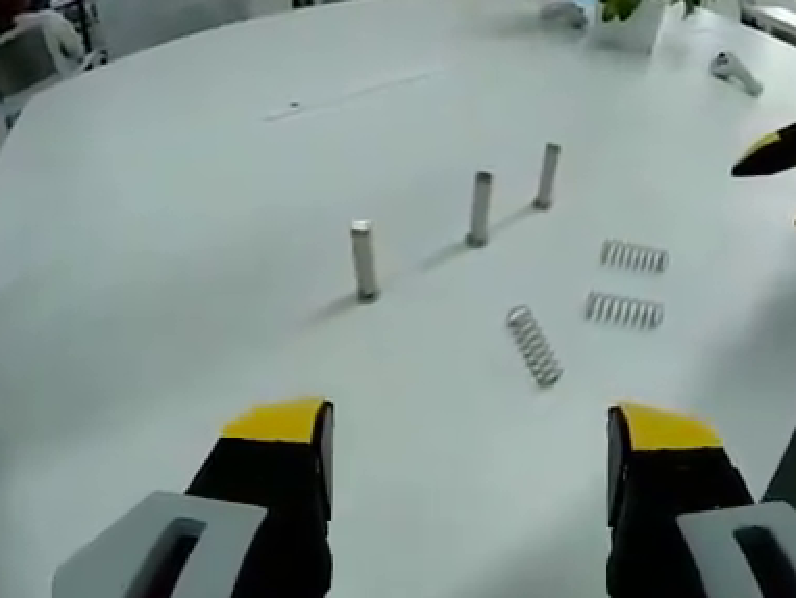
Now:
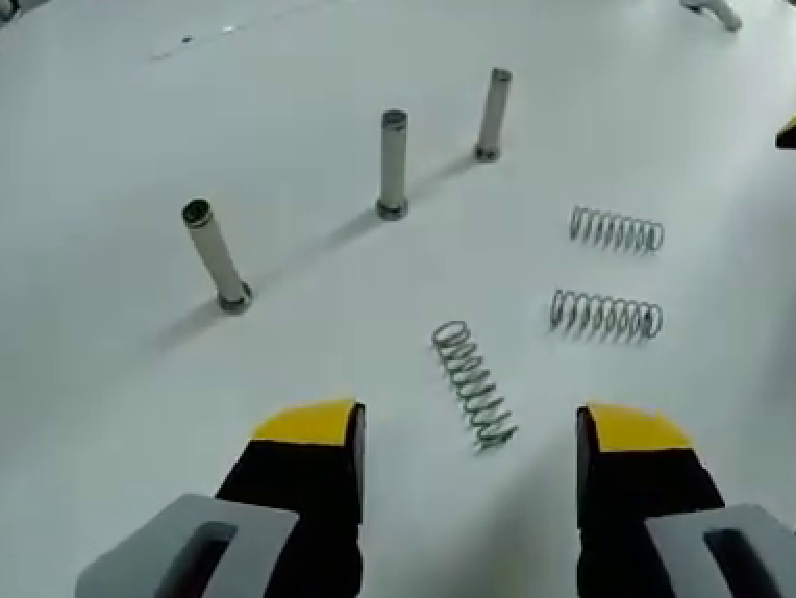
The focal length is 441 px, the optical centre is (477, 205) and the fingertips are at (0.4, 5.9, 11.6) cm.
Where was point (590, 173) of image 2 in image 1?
[619, 215]
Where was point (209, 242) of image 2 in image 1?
[366, 250]
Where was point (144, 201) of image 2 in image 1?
[264, 230]
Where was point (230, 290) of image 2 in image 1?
[369, 286]
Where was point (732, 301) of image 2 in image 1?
[719, 305]
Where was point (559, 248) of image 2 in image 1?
[593, 268]
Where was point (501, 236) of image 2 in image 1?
[552, 259]
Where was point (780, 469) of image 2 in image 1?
[760, 428]
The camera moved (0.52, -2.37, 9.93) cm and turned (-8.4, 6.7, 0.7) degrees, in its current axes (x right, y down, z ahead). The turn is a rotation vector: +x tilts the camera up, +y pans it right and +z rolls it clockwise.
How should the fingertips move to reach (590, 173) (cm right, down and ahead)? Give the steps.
Match in image 1: (619, 215)
Lens distortion: too large to triangulate
Depth ≈ 27.6 cm
Right of the camera = (x − centre x) × depth ÷ focal length = (590 − 477) × 27.6 ÷ 441 = 7.1 cm
Down from the camera = (y − centre y) × depth ÷ focal length = (173 − 205) × 27.6 ÷ 441 = -2.0 cm
From the fingertips = (right, down, depth) − fingertips = (7.1, -2.0, 27.6) − (0.4, 5.9, 11.6) = (6.7, -7.9, 16.0) cm
Between the fingers? no
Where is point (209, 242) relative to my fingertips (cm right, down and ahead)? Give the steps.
Match in image 1: (366, 250)
Lens distortion: too large to triangulate
Depth ≈ 14.1 cm
Right of the camera ≈ -9.9 cm
Down from the camera ≈ 1.4 cm
From the fingertips = (right, down, depth) − fingertips = (-9.9, 1.4, 14.1) − (0.4, 5.9, 11.6) = (-10.3, -4.5, 2.5) cm
Between the fingers? no
